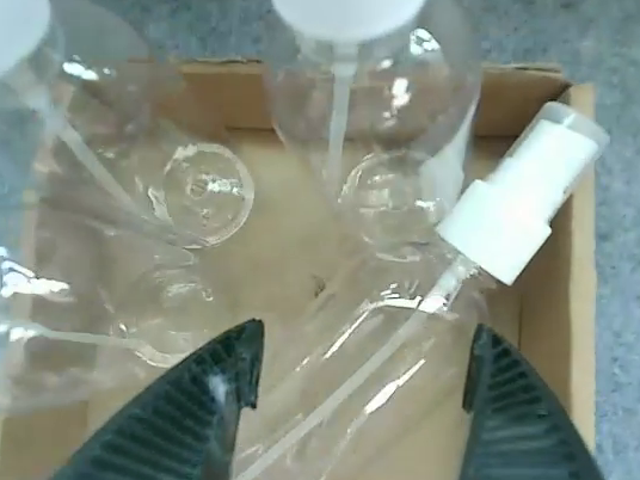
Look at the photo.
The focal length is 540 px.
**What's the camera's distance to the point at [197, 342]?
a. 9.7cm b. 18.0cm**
b. 18.0cm

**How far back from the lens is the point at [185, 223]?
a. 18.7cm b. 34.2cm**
a. 18.7cm

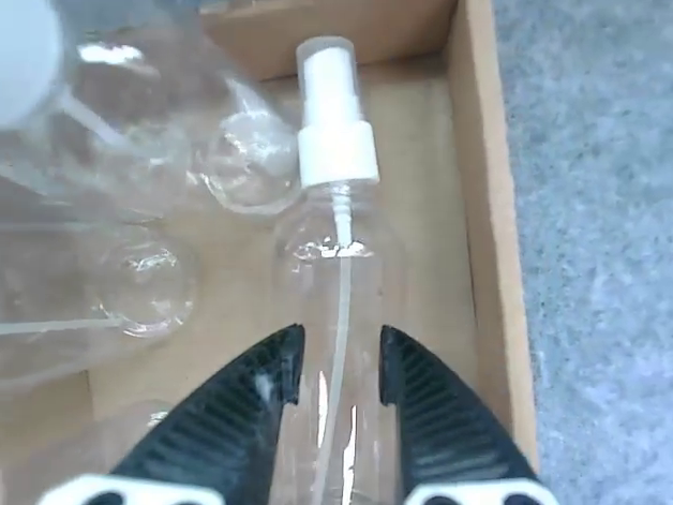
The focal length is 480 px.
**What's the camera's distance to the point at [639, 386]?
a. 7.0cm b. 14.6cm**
b. 14.6cm

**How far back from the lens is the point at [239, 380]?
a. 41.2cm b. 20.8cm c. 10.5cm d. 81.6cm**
c. 10.5cm

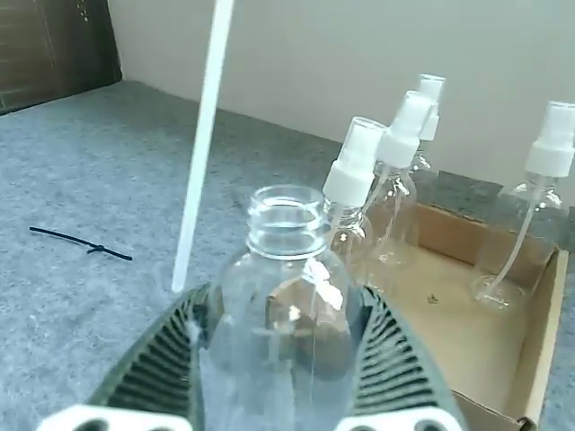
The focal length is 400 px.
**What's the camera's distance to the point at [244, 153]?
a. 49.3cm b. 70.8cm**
a. 49.3cm

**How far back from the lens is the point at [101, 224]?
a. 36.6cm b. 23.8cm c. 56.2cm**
a. 36.6cm

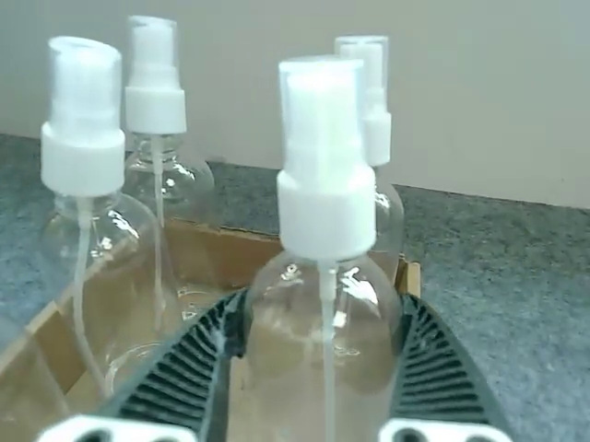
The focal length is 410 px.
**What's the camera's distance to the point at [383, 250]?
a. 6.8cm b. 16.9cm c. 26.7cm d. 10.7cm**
b. 16.9cm

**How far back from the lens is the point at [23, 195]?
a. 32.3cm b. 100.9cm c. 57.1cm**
a. 32.3cm

